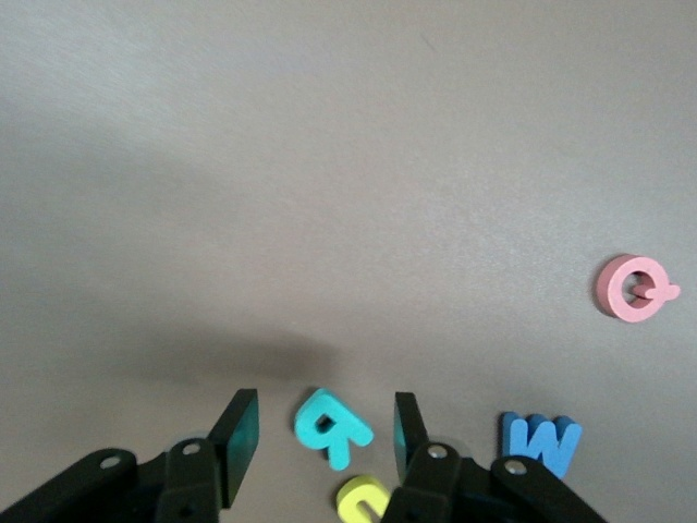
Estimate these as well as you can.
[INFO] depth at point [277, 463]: 7.9 inches.
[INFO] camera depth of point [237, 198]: 7.3 inches.
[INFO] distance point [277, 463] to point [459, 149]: 6.7 inches.
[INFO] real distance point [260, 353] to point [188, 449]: 3.1 inches.
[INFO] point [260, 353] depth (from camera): 7.6 inches.
